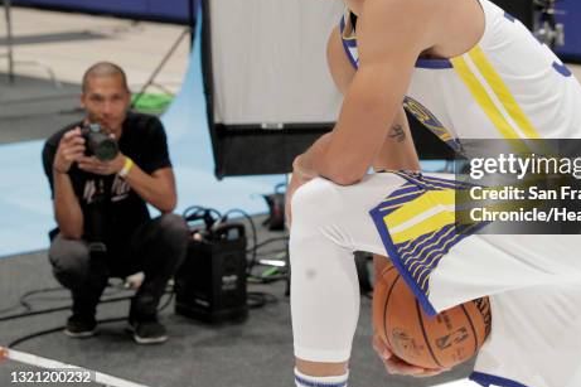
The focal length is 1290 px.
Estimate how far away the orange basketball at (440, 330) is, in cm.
291.4
